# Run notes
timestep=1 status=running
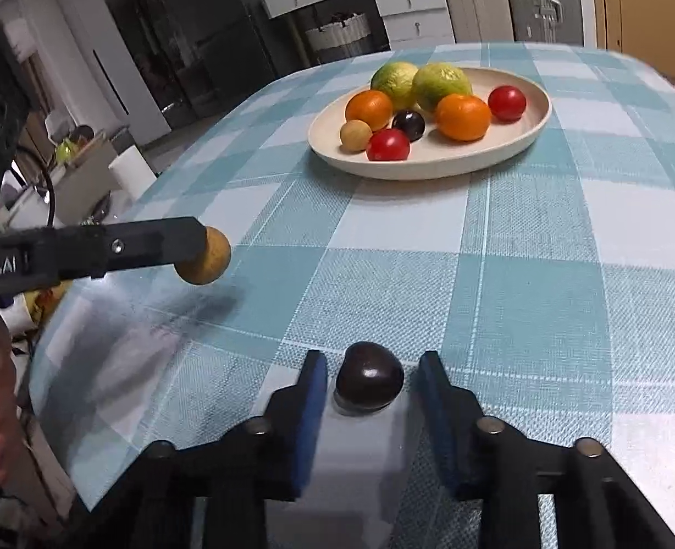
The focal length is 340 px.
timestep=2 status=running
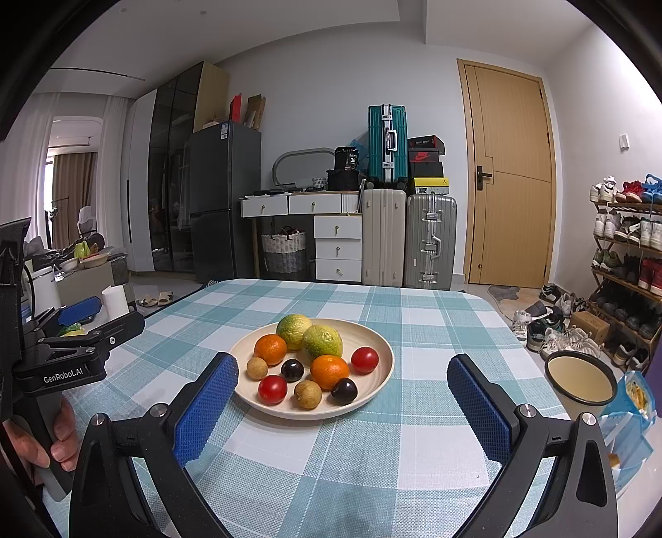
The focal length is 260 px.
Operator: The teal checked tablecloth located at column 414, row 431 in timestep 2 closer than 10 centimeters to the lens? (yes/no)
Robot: No
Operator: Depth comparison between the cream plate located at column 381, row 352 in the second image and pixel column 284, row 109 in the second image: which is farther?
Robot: Pixel column 284, row 109 in the second image
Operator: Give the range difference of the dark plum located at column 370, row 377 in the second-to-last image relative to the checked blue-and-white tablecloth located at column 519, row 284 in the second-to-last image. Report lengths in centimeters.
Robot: Approximately -2.9 centimeters
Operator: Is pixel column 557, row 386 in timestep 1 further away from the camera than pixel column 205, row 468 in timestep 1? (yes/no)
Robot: Yes
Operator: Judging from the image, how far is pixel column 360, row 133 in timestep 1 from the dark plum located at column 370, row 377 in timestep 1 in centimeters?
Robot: Approximately 22.6 centimeters
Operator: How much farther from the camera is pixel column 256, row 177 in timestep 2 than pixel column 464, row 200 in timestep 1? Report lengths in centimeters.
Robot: 250.4 centimeters
